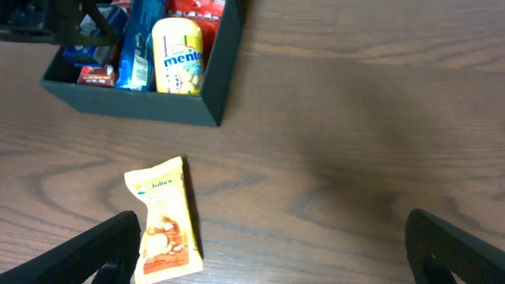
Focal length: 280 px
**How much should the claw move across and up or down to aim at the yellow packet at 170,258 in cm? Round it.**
10 centimetres left; 16 centimetres down

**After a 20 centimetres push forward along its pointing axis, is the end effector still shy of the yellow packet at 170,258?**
no

